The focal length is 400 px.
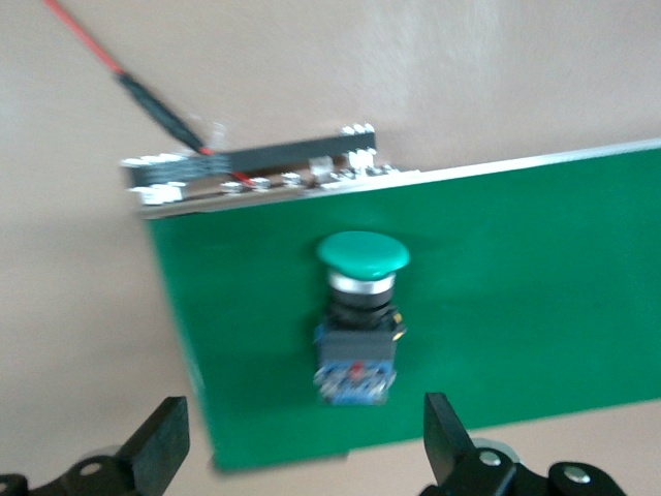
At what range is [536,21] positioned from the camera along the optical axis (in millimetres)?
235

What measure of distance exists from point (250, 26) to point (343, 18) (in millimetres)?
53

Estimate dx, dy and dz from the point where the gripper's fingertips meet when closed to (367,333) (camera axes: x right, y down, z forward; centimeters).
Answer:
(2.6, -2.4, 2.7)

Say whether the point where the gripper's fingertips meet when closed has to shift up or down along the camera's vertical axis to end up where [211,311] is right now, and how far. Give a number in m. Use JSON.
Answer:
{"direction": "up", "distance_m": 0.033}

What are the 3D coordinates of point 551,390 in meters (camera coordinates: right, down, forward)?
(0.124, 0.078, 0.226)

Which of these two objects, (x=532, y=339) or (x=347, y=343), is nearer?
(x=347, y=343)

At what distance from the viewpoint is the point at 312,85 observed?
0.773ft

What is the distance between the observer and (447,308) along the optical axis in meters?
0.208

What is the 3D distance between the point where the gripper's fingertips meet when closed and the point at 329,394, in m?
0.041

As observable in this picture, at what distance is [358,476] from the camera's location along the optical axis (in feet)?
1.065

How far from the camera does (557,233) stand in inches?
7.88

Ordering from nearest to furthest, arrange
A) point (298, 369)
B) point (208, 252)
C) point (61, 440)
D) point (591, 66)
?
1. point (208, 252)
2. point (298, 369)
3. point (591, 66)
4. point (61, 440)

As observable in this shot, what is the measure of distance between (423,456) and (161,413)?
0.257 m

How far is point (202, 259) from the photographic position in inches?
7.57

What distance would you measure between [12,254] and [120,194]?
0.081m

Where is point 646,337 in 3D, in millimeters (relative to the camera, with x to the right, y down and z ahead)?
(174, 47, 221)

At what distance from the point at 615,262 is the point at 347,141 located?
15.3 cm

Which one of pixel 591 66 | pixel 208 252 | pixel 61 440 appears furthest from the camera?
pixel 61 440

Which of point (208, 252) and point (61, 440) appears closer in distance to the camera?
point (208, 252)

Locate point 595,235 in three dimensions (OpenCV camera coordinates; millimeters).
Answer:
(133, -9, 202)

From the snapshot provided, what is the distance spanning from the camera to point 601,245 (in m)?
0.204

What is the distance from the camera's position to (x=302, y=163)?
7.92 inches

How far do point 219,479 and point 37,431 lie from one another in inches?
5.39

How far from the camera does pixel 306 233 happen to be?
191 millimetres

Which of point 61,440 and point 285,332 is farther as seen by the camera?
point 61,440

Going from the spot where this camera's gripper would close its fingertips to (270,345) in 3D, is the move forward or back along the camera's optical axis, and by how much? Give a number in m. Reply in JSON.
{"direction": "forward", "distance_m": 0.043}

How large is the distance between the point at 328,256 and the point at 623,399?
0.195 meters
